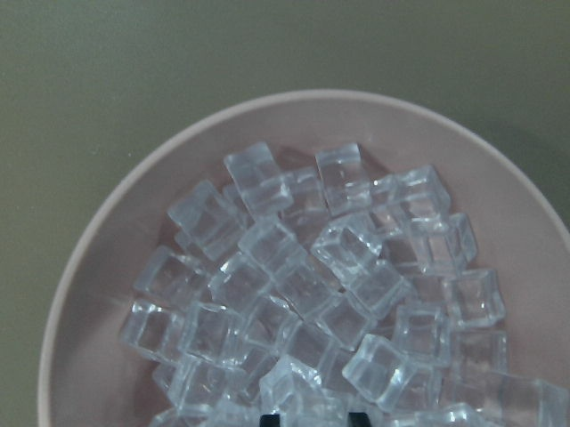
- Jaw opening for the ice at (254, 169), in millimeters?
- 20 millimeters
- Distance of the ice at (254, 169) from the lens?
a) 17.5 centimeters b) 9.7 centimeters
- a
